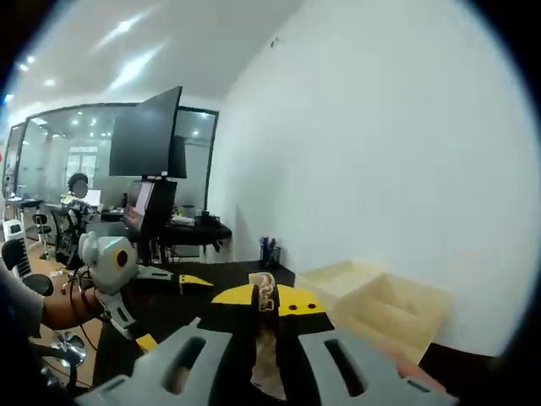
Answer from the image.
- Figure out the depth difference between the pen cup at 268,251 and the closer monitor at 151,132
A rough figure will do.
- 20 cm.
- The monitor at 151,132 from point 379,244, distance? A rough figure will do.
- Looks like 89 cm.
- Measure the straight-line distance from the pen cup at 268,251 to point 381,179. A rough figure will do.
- Around 54 cm.
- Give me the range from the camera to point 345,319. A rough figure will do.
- 30 cm, roughly.
